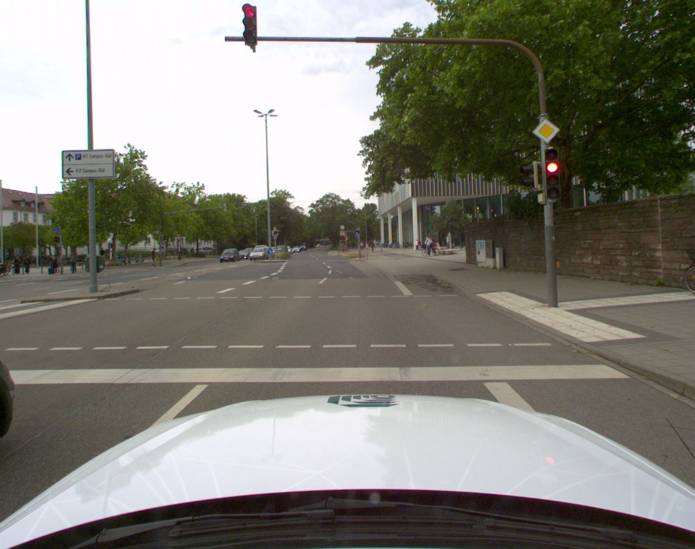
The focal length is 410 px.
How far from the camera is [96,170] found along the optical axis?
1361 centimetres

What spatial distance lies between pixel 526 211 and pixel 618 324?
10342 millimetres

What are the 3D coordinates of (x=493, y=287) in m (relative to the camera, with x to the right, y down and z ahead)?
(4.57, 0.37, 12.95)

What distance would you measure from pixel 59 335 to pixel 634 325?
31.5ft

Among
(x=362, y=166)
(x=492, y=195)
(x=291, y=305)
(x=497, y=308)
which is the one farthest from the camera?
(x=492, y=195)

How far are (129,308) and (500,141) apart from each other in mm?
11337

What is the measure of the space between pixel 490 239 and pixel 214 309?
14828 millimetres

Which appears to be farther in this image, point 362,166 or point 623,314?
point 362,166

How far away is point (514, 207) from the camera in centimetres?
1674

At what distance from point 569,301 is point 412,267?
49.6ft

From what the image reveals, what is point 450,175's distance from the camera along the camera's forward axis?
1662 cm

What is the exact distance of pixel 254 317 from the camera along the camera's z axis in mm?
8730

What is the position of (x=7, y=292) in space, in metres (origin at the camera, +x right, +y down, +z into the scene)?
(-15.37, 0.72, 19.21)

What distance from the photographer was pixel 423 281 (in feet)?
54.4

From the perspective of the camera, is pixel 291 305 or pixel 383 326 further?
pixel 291 305

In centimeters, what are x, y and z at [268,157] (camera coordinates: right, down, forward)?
(-770, -1128, 3949)

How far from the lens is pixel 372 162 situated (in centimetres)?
1865

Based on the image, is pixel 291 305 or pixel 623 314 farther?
pixel 291 305

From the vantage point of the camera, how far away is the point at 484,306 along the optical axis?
9.65 m

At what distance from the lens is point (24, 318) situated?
932 cm

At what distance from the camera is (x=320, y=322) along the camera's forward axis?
8083 millimetres

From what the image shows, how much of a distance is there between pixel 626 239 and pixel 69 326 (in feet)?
45.0

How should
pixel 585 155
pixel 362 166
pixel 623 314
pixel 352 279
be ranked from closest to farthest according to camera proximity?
pixel 623 314 → pixel 585 155 → pixel 352 279 → pixel 362 166
